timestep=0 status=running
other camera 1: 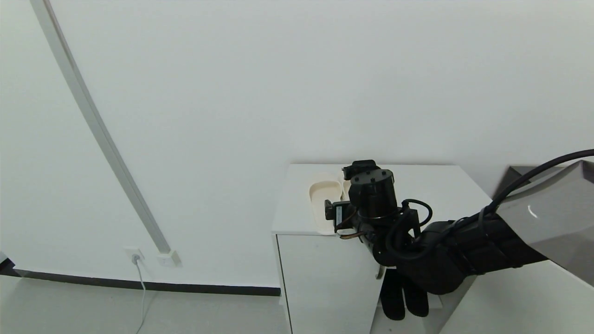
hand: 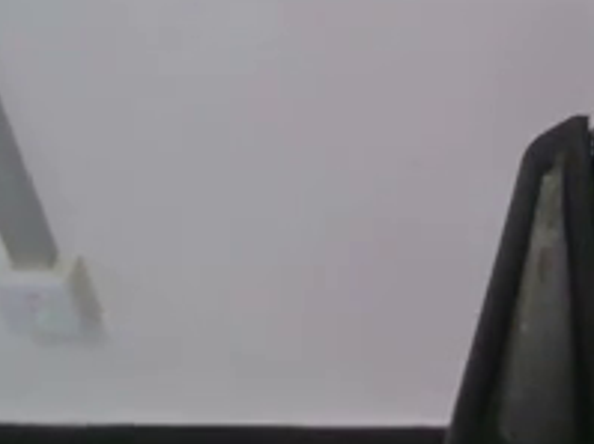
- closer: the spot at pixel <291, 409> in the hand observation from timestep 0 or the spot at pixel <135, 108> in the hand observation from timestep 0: The spot at pixel <135, 108> in the hand observation from timestep 0.
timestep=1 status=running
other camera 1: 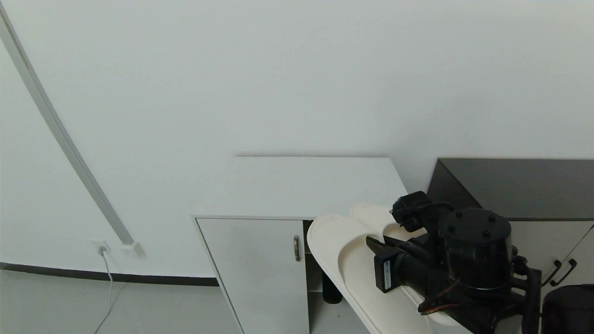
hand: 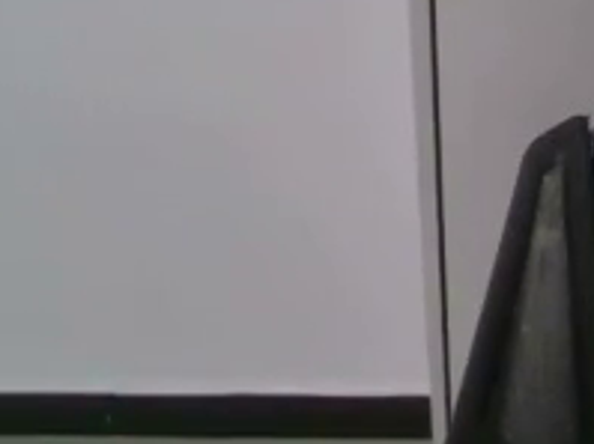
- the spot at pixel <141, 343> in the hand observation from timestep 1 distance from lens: 43 in.
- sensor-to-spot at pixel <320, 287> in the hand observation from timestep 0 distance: 37 in.
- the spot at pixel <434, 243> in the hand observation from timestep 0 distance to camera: 34 in.
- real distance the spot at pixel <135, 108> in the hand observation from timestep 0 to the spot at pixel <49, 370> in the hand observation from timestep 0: 14 in.
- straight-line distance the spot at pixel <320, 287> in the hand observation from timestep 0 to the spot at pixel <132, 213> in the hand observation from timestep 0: 7 in.
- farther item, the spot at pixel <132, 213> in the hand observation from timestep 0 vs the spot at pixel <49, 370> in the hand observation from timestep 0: The spot at pixel <49, 370> in the hand observation from timestep 0.
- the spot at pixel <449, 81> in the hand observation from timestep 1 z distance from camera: 19 in.
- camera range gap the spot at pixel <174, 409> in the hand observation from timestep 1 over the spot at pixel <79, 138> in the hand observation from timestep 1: 9 in.
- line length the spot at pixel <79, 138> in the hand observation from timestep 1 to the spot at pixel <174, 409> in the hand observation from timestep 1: 14 in.
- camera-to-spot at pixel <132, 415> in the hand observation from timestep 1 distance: 46 in.
